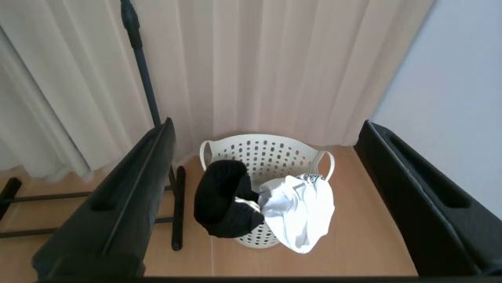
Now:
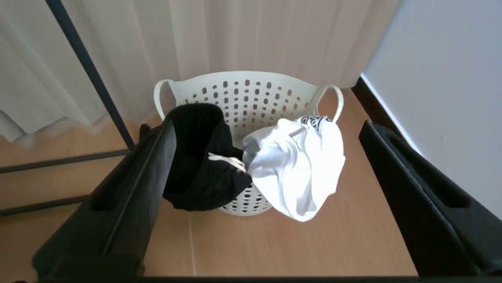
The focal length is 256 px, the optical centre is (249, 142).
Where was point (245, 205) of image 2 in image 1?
[258, 238]
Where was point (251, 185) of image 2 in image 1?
[263, 223]
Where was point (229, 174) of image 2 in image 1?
[248, 213]
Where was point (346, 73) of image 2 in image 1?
[347, 134]
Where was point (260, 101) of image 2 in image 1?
[274, 156]
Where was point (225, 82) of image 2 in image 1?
[248, 141]
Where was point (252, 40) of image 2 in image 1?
[271, 108]
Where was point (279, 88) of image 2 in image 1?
[289, 148]
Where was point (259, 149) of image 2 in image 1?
[271, 196]
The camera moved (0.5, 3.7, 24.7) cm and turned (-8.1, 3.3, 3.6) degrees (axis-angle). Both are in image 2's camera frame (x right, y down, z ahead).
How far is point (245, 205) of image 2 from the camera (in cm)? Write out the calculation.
Same point in image 1: (258, 238)
Lens distortion: small
With the camera's turn undone = (258, 238) rotated by (8.1, -3.3, -3.6) degrees = (248, 198)
Parallax in y = 198 - 205 = -7 px, too small to triangulate
Estimated depth ~ 73.1 cm
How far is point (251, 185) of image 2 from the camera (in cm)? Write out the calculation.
Same point in image 1: (263, 223)
Lens distortion: small
With the camera's turn undone = (263, 223) rotated by (8.1, -3.3, -3.6) degrees = (252, 184)
Parallax in x = 252 - 251 = 1 px, too small to triangulate
Estimated depth ~ 60.3 cm
